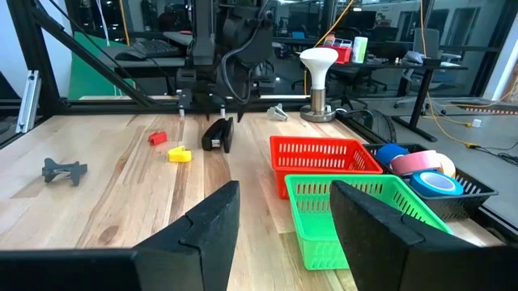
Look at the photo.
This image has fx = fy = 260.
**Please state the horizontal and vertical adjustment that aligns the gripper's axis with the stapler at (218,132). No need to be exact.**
Left 10 cm and down 11 cm.

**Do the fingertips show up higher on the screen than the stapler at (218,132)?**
No.

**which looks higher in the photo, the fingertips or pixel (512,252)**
The fingertips.

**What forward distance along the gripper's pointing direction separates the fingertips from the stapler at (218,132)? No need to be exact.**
About 42 cm.

